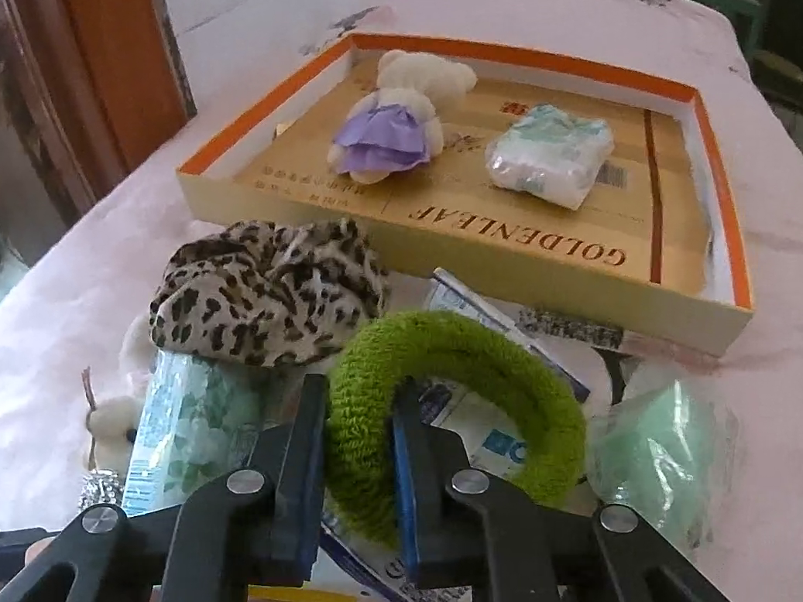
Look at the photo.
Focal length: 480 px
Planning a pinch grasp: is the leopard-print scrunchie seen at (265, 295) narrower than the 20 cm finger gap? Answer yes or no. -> yes
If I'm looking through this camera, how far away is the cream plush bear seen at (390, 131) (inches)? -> About 10.1 in from the camera.
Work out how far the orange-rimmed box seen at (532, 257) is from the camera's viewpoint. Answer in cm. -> Around 18.2 cm.
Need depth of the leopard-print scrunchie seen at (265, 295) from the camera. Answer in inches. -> 5.6 in from the camera.
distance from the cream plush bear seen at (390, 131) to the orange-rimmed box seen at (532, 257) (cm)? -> ~11.4 cm
